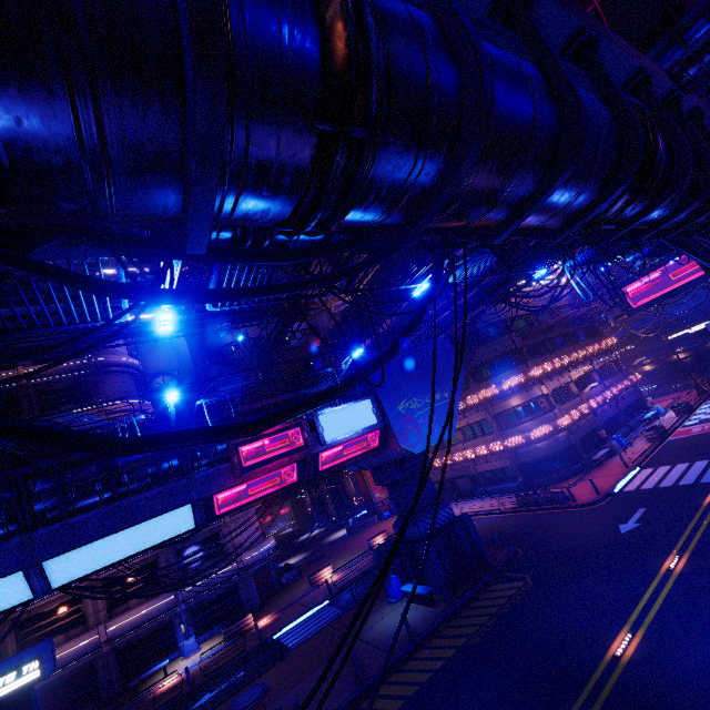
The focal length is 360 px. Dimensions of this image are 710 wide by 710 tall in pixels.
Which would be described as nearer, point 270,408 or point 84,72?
point 84,72

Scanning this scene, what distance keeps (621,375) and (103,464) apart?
46.9 m

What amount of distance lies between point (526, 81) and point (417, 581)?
4473mm

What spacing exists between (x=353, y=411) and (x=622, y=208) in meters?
14.6

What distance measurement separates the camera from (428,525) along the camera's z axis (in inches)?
827

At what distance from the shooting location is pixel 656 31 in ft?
45.6

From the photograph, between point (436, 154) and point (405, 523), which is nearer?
point (405, 523)

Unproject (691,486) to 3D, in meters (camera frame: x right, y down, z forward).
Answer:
(18.84, 7.35, 19.86)

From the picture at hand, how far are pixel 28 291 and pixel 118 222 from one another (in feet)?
74.2

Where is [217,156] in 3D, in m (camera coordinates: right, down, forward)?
(-0.72, -1.04, 1.87)

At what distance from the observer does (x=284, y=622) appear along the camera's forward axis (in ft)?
81.9

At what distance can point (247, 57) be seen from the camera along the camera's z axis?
1867mm

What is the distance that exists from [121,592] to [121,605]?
19.9m

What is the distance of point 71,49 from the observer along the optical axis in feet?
4.92

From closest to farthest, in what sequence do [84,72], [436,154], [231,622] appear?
[84,72], [436,154], [231,622]

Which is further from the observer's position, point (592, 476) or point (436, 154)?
point (592, 476)

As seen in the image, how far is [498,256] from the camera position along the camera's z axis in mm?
7953

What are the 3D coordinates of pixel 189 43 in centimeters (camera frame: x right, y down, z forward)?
(-72, -134, 153)

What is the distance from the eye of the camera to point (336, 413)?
1788cm

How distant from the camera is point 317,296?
882 centimetres

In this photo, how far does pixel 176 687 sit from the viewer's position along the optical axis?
22031 millimetres

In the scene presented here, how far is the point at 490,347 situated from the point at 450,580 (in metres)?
20.4

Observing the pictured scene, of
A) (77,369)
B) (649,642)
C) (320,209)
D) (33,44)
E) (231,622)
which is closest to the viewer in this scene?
(33,44)
